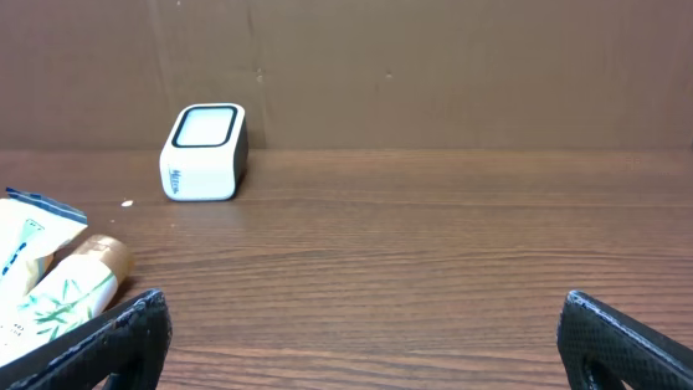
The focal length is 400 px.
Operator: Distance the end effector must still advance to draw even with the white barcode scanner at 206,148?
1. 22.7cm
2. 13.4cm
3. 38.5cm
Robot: 3. 38.5cm
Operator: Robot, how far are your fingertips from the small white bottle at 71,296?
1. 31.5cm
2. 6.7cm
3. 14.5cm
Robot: 1. 31.5cm
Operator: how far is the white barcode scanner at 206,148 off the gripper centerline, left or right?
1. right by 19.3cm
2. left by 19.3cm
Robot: 2. left by 19.3cm
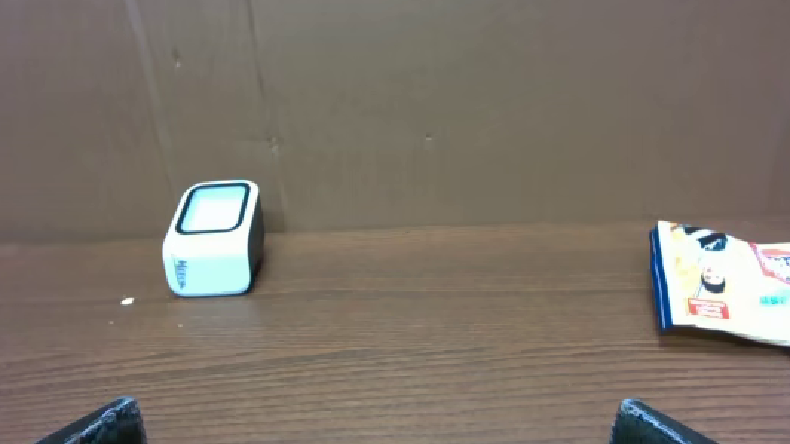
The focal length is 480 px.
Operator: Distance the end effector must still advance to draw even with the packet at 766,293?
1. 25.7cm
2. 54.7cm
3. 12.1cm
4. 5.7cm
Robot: 1. 25.7cm
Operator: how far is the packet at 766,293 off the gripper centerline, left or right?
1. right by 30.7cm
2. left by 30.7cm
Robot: 1. right by 30.7cm
